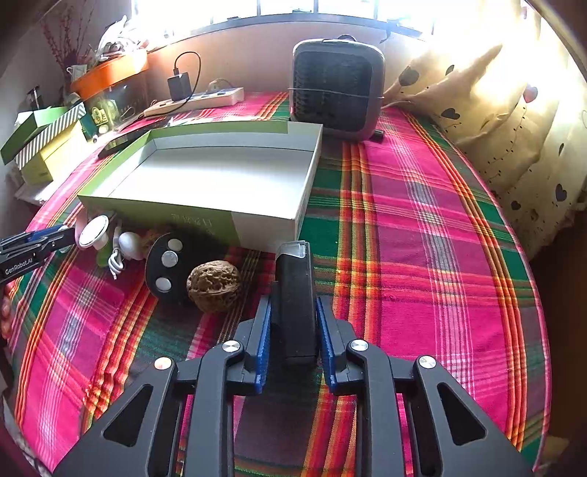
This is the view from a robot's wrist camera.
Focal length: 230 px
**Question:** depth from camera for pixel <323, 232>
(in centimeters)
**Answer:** Depth: 16.4cm.

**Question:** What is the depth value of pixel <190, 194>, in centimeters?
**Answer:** I'd estimate 19.4cm.

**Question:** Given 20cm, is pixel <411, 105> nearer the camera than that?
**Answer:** No.

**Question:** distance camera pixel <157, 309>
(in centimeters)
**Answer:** About 12.6cm from the camera.

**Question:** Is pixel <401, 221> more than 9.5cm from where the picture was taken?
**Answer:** Yes.

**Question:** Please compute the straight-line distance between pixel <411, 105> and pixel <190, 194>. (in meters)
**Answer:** My estimate is 0.480m.

